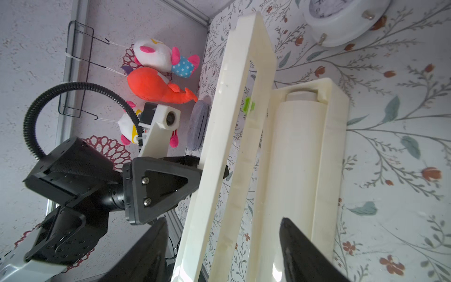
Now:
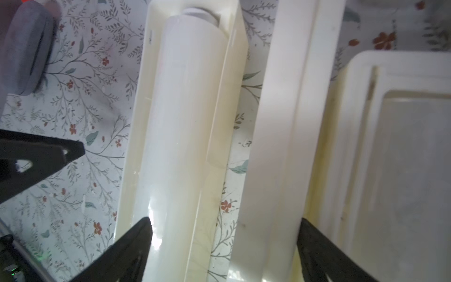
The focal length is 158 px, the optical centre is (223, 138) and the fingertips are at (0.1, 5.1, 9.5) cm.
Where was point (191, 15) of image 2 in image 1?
[297, 98]
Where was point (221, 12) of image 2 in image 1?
[318, 87]
